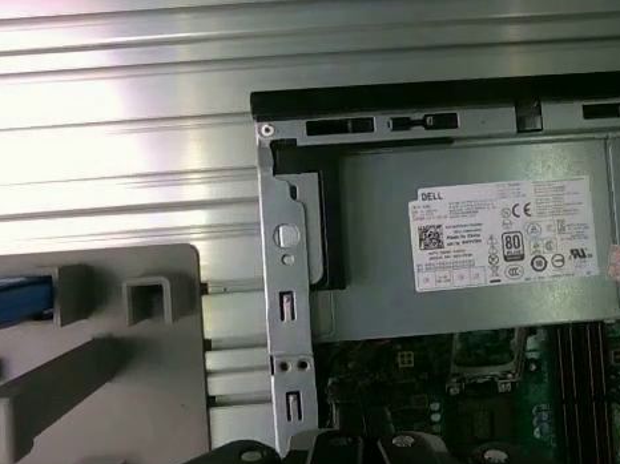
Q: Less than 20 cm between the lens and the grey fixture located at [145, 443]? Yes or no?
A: no
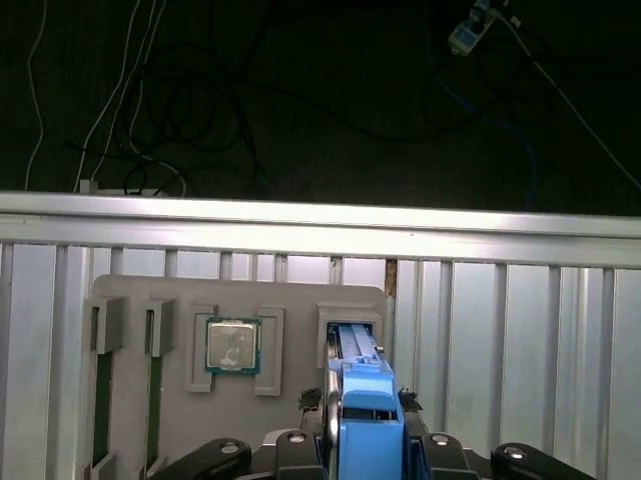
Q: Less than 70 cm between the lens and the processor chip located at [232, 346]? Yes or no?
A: yes
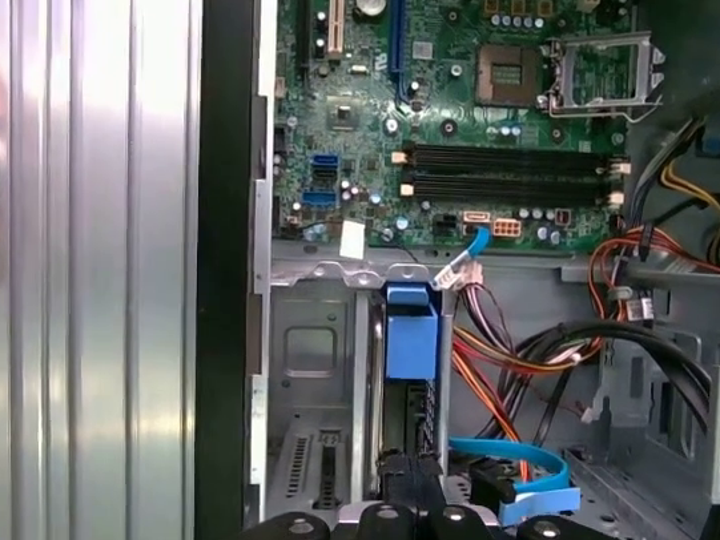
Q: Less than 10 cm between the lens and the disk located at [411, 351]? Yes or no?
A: no
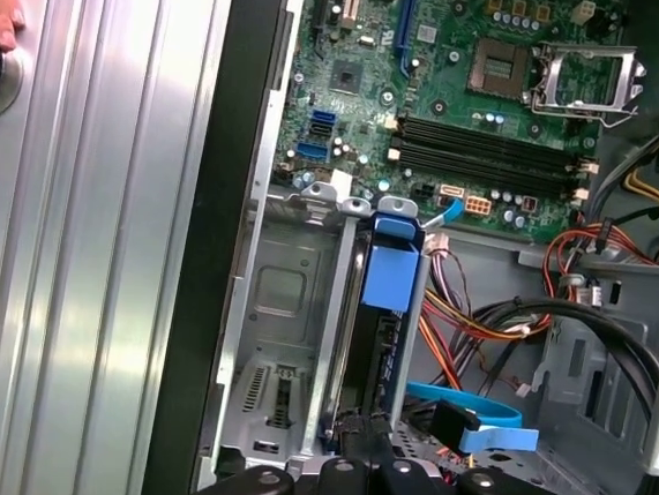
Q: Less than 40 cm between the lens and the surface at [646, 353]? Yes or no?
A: yes
